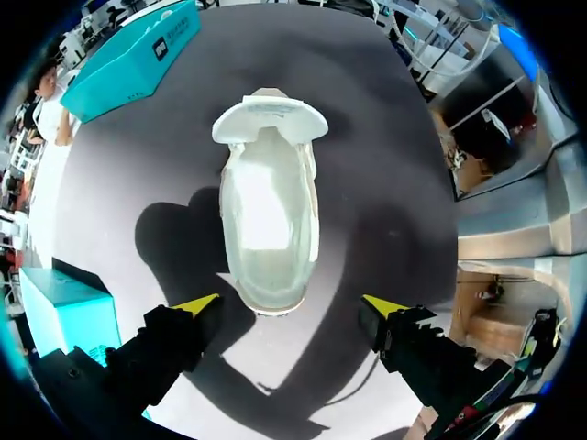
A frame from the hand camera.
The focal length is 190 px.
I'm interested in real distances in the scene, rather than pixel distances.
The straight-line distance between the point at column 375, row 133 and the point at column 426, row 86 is 71 inches.
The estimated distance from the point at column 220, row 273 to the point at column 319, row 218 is 6 inches.
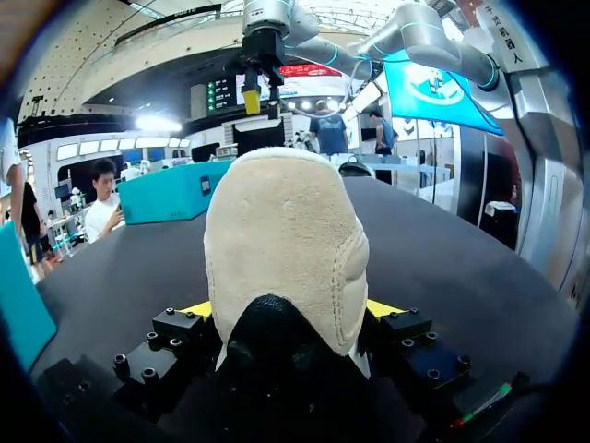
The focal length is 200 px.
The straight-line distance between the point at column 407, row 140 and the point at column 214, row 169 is 176 inches.
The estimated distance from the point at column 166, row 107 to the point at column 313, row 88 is 193 inches.
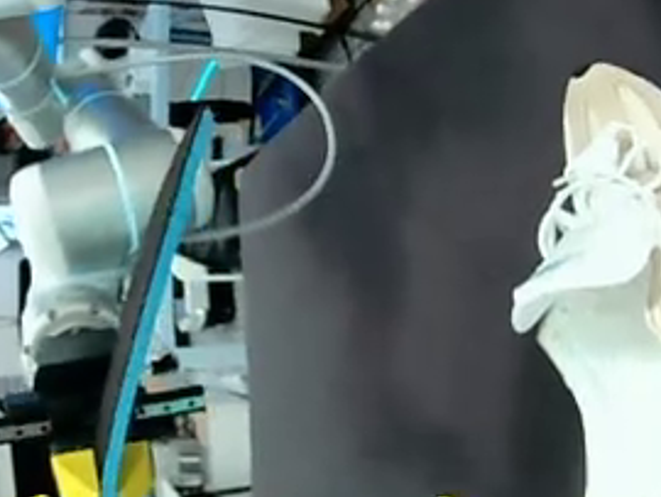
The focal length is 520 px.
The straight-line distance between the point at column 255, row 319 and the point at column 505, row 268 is 26 inches.
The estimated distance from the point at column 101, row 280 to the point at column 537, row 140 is 15 inches.
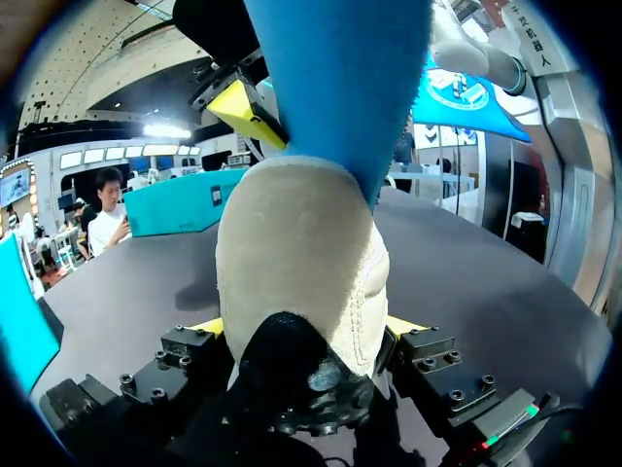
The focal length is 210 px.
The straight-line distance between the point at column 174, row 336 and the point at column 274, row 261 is 2 inches.
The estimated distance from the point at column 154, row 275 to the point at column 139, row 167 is 241 inches.
